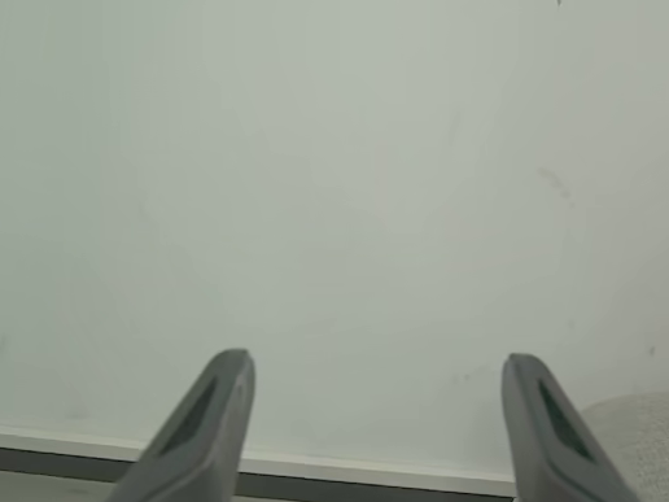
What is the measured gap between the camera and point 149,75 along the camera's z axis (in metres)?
0.659

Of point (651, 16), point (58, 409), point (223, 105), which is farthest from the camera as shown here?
point (58, 409)

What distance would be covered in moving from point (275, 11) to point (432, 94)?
163mm

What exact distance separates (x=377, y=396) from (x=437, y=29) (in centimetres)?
39.6

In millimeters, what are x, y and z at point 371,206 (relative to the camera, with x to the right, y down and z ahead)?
(36, -45, 659)

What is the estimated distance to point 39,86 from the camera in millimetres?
682

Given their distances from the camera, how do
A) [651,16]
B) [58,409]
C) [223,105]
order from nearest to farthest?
[651,16], [223,105], [58,409]

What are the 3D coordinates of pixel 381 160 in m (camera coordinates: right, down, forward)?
(0.045, -0.089, 0.642)

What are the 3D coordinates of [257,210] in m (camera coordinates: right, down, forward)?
(-0.082, -0.041, 0.682)

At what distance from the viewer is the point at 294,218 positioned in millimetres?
677

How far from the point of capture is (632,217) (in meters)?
0.614

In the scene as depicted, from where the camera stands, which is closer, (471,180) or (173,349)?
(471,180)

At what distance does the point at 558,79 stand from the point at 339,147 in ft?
0.710

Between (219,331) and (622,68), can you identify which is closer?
(622,68)

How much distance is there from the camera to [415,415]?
728mm

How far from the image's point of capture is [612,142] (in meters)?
0.596

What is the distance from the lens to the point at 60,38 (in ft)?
2.177

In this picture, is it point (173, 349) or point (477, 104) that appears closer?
point (477, 104)

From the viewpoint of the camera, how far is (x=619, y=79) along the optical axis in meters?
0.580

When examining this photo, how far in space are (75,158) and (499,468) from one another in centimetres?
59.2

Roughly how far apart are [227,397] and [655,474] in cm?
34.1

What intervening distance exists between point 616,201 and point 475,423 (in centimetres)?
29.5

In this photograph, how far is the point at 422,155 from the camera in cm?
63.3
